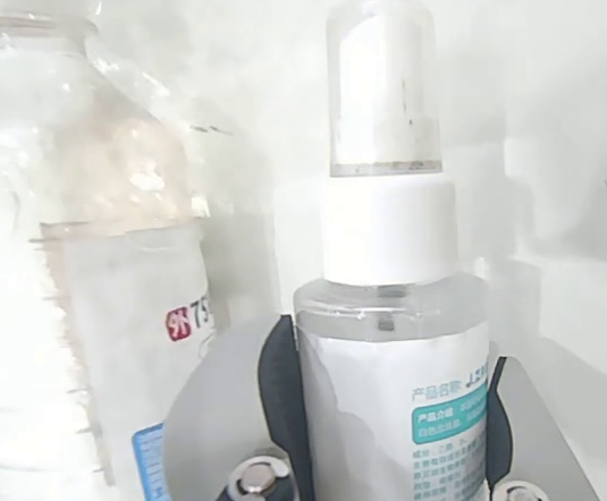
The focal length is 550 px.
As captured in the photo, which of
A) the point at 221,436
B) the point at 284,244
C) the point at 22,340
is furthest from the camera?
the point at 284,244

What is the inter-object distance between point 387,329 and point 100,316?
66 millimetres

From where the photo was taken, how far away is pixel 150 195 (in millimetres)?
137

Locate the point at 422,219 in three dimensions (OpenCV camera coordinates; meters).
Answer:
(0.022, -0.006, 0.102)

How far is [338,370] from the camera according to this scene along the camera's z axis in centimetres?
10.3

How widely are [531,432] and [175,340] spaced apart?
0.086 metres

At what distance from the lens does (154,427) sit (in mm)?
130

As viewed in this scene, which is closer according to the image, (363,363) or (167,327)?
(363,363)

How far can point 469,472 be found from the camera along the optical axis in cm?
10.5

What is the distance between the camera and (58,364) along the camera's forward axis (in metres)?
0.125

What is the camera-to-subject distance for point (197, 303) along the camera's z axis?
5.63 inches

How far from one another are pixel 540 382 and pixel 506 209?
4.5 cm

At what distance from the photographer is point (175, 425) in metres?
0.105

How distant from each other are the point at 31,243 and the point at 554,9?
12.1 cm

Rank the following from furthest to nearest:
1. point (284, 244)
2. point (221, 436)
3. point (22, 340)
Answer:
1. point (284, 244)
2. point (22, 340)
3. point (221, 436)

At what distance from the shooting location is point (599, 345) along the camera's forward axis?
124 millimetres

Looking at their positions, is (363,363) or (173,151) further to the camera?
(173,151)

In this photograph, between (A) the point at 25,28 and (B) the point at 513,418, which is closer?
(B) the point at 513,418

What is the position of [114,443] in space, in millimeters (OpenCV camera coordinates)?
(-45, 45, 127)

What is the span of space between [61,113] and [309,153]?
0.182 ft

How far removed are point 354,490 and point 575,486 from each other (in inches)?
1.75

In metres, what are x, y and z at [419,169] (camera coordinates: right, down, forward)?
(0.021, -0.015, 0.102)

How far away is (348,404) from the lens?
0.337 feet
